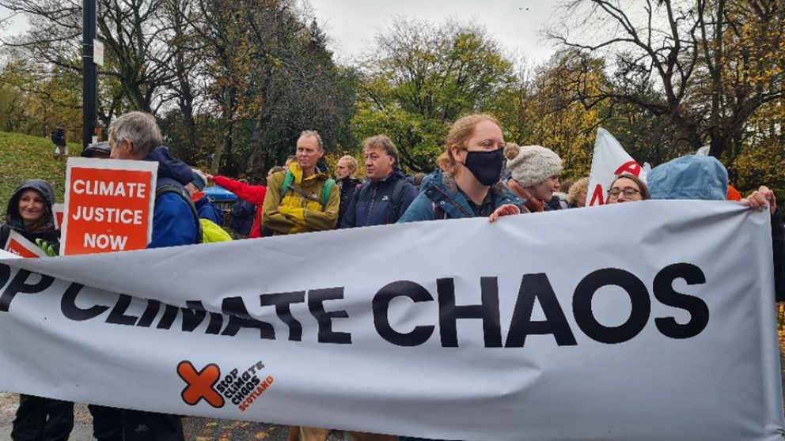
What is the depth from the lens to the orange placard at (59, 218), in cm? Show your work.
Edges: (58, 203), (57, 229)
True span across the line of sight ≈ 15.2 cm
Span in the image = √((58 - 57)² + (229 - 203)²) = 26 px
Focal length ≈ 590 px
Distance from the camera = focal length × true span / span in the image = 590 × 15.2 / 26 = 344.9 cm
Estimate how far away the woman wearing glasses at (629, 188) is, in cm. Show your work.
Edges: (606, 198), (648, 194)
True span across the line of sight ≈ 21.7 cm
Span in the image = √((648 - 606)² + (198 - 194)²) = 42 px
Distance from the camera = focal length × true span / span in the image = 590 × 21.7 / 42 = 304.8 cm
